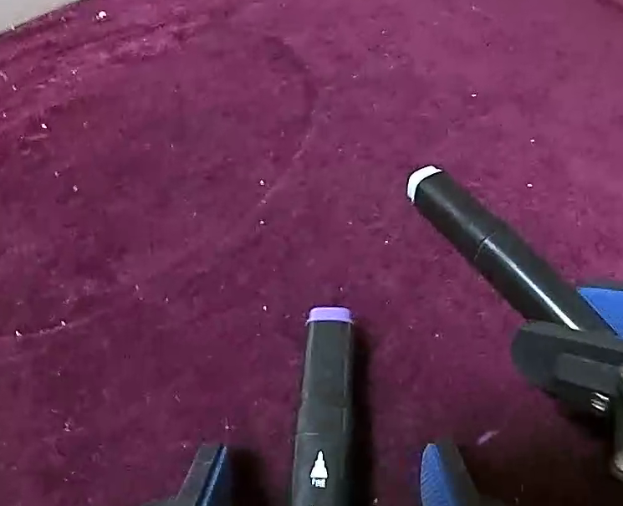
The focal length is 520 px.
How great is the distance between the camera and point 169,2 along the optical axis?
1.059 feet

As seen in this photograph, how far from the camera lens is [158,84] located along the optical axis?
0.803 ft

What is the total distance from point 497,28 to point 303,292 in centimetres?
22.5

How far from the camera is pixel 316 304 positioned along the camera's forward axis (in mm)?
152

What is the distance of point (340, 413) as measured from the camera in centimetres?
11.4

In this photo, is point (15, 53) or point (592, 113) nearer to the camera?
point (592, 113)

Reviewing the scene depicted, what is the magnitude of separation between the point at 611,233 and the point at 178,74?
214 mm

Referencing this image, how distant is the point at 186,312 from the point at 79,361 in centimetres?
3.7

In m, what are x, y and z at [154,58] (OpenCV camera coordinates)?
(-0.087, -0.112, 0.266)

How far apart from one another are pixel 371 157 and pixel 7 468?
16.6 centimetres

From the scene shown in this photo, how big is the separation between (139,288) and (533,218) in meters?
0.137

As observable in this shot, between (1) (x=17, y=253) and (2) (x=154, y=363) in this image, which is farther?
(1) (x=17, y=253)

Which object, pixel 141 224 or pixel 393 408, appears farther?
pixel 141 224

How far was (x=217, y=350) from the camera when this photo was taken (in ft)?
0.468

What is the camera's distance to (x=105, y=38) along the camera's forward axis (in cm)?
29.5

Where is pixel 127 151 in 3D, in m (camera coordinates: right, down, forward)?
(-0.079, -0.045, 0.209)

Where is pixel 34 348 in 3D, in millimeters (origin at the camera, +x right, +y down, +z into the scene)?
(-89, 28, 146)

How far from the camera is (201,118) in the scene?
0.723 ft

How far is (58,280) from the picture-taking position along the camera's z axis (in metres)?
0.164

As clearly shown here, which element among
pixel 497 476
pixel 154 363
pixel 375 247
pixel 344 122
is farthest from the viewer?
pixel 344 122

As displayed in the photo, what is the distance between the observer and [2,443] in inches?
4.90

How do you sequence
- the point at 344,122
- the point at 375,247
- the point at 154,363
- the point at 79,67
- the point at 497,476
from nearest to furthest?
the point at 497,476, the point at 154,363, the point at 375,247, the point at 344,122, the point at 79,67

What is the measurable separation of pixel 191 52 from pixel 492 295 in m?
0.209
